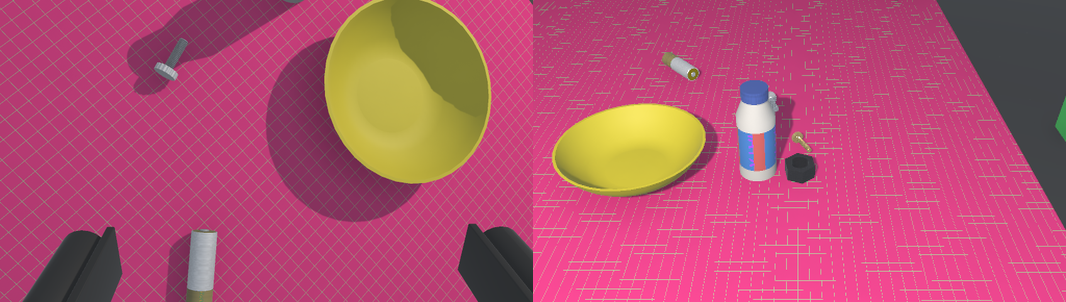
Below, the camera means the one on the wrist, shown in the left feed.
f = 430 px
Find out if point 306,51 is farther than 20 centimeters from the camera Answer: yes
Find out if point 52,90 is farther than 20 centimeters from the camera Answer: yes
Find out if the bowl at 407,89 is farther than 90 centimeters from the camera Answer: no
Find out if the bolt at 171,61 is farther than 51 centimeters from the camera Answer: no
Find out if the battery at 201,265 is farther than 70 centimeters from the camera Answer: no
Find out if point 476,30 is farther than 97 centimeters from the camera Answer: no
